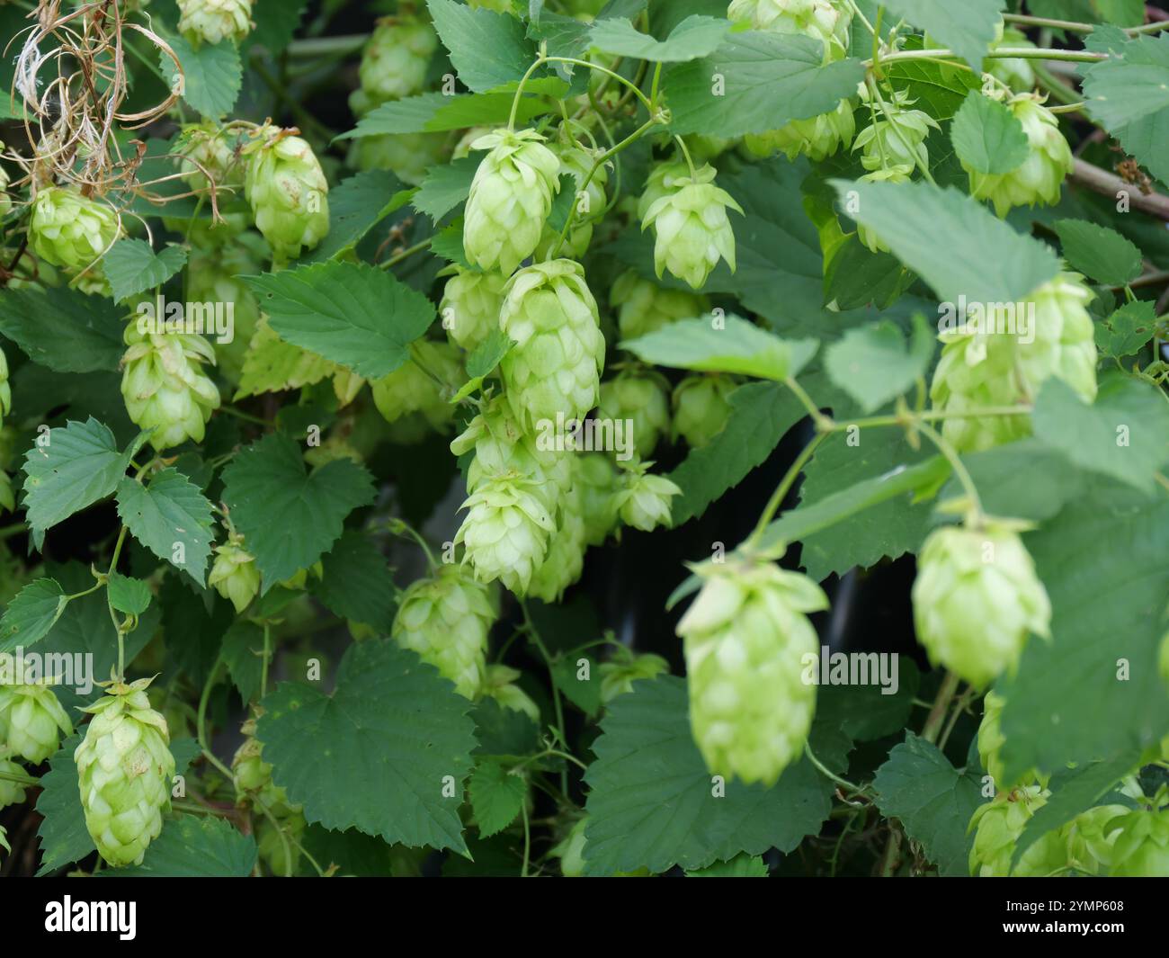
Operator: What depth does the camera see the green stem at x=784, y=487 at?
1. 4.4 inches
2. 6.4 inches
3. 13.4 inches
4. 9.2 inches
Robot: 3.
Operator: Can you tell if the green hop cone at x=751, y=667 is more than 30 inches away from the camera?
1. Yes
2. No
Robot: 2.
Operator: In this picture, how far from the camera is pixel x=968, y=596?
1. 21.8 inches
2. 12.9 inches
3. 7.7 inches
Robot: 2.
